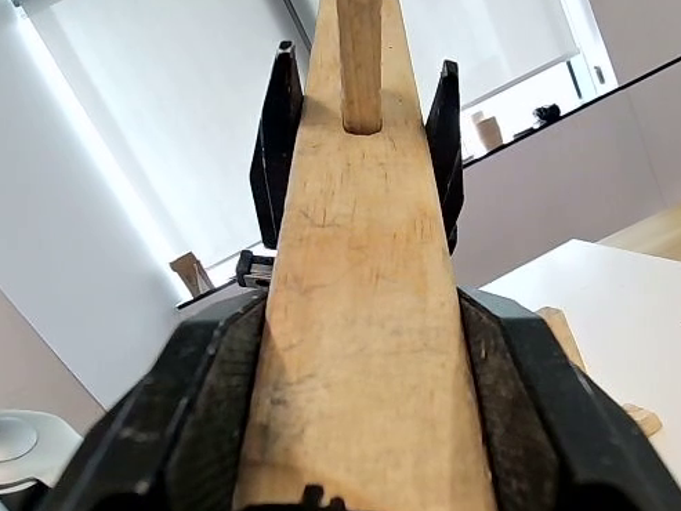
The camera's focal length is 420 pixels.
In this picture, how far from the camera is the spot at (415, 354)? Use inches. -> That's 3.1 in.
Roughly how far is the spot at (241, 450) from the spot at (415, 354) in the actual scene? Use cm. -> ~3.5 cm
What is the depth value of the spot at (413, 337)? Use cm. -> The spot at (413, 337) sits about 8.1 cm away.
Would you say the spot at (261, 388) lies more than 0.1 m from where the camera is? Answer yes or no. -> no
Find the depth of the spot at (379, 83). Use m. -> Approximately 0.117 m.
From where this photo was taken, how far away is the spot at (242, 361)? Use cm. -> About 7.3 cm.
